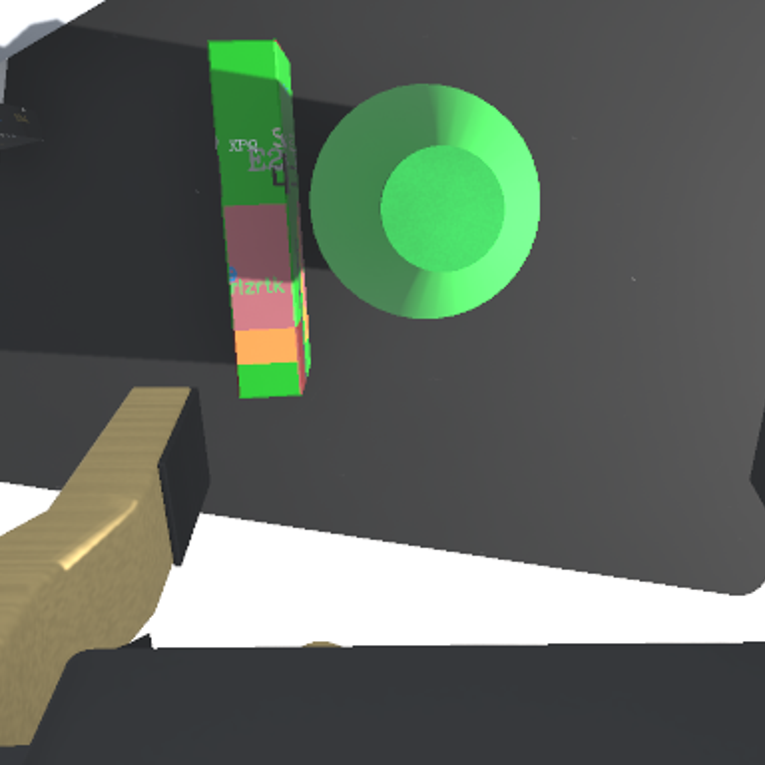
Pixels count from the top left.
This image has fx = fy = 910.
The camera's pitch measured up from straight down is 12 deg.
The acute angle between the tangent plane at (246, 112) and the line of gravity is 90 deg.
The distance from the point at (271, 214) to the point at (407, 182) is 13.0 centimetres.
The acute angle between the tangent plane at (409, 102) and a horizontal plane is 60 deg.
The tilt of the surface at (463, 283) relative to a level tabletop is 60 deg.
